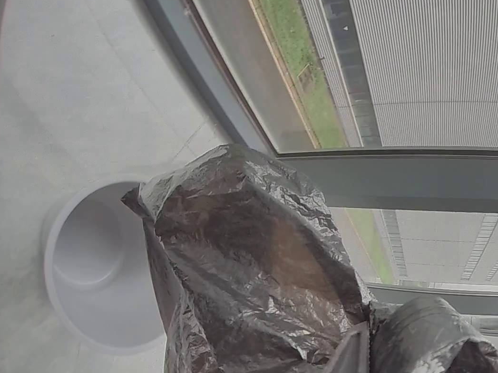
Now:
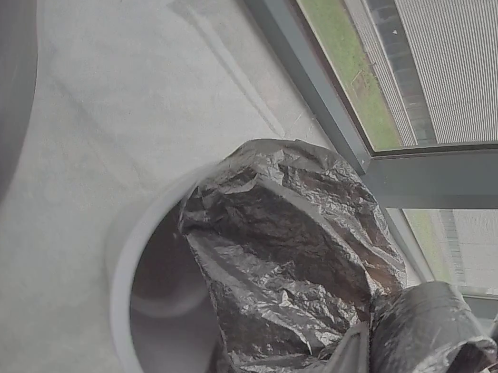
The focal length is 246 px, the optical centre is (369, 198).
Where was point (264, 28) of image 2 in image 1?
[172, 46]
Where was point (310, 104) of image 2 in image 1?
[214, 112]
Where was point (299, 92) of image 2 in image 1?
[204, 101]
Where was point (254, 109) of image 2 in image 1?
[160, 119]
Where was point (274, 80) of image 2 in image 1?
[180, 92]
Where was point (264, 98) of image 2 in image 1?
[169, 109]
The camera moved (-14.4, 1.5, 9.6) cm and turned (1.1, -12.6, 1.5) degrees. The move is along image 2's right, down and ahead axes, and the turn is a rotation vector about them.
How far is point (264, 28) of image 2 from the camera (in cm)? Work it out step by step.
Match in image 1: (172, 46)
Lens distortion: too large to triangulate
Depth by eye ≈ 40.8 cm
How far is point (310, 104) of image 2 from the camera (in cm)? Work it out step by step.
Match in image 1: (214, 112)
Lens distortion: too large to triangulate
Depth by eye ≈ 55.6 cm
